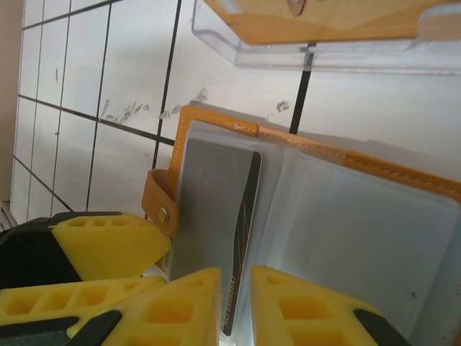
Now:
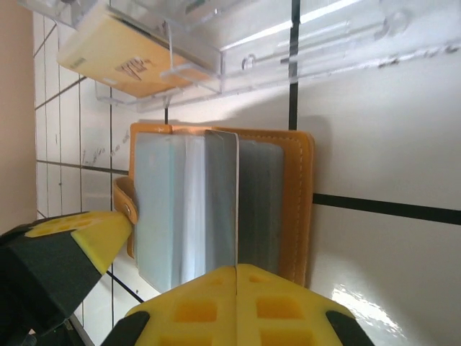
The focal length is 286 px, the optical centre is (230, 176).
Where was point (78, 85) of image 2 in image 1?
[109, 7]
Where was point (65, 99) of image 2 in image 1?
[78, 24]
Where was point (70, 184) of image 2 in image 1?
[74, 138]
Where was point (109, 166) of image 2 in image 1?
[156, 132]
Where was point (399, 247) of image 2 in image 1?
out of view
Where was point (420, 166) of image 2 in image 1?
out of view
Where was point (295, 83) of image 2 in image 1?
out of view
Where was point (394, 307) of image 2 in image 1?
out of view
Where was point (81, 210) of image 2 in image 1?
[91, 175]
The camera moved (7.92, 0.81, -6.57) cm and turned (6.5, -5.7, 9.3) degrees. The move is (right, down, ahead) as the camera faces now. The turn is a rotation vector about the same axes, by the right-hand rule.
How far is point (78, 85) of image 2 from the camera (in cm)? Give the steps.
In image 1: (109, 7)
Lens distortion: small
Without the rotation = (109, 7) rotated by (-6.5, 5.7, -9.3) degrees = (126, 71)
Shift in x = 126 - 78 = 48 px
Pixels from centre = 126 - 230 = -104 px
Depth = (focal length * move right - pixels from centre * move ahead) / shift = (286 * 7.92 - (-104) * (-6.57)) / 48 = (2265.12 - 683.28) / 48 = 1581.84 / 48 = 33.0 cm
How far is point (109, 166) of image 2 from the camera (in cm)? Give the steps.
In image 1: (156, 132)
Lens distortion: small
Without the rotation = (156, 132) rotated by (-6.5, 5.7, -9.3) degrees = (183, 175)
Shift in x = 183 - 109 = 74 px
Pixels from centre = 183 - 230 = -47 px
Depth = (focal length * move right - pixels from centre * move ahead) / shift = (286 * 7.92 - (-47) * (-6.57)) / 74 = (2265.12 - 308.79) / 74 = 1956.33 / 74 = 26.4 cm
